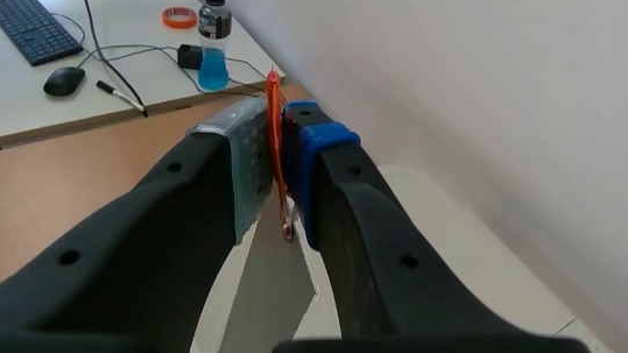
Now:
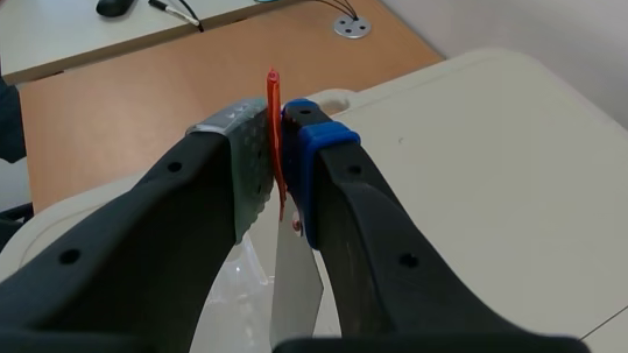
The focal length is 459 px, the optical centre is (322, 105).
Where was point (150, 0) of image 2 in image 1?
[98, 82]
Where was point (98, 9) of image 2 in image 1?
[45, 88]
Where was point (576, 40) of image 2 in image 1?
[470, 155]
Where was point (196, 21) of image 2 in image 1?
[141, 107]
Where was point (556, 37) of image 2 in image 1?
[455, 151]
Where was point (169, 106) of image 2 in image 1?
[109, 190]
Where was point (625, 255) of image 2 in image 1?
hidden
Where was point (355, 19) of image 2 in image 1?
hidden
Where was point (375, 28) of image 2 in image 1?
hidden
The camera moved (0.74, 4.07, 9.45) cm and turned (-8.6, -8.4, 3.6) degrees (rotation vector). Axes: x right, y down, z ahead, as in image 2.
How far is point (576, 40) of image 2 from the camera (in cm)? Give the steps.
Match in image 1: (470, 155)
Lens distortion: small
With the camera's turn undone = (470, 155) rotated by (8.6, 8.4, -3.6) degrees = (549, 75)
Disparity in y = 75 − 40 = 35 px
Pixels from centre = 75 − 105 = -30 px
Depth = (focal length × move down − pixels from centre × move ahead) ÷ disparity = (459 × 4.07 − (-30) × 9.45) ÷ 35 = (1868.13 − (-283.5)) ÷ 35 = 2151.63 ÷ 35 = 61.5 cm
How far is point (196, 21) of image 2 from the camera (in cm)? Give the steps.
Match in image 1: (141, 107)
Lens distortion: small
With the camera's turn undone = (141, 107) rotated by (8.6, 8.4, -3.6) degrees = (212, 48)
Disparity in y = 48 − 21 = 27 px
Pixels from centre = 48 − 105 = -57 px
Depth = (focal length × move down − pixels from centre × move ahead) ÷ disparity = (459 × 4.07 − (-57) × 9.45) ÷ 27 = (1868.13 − (-538.65)) ÷ 27 = 2406.78 ÷ 27 = 89.1 cm
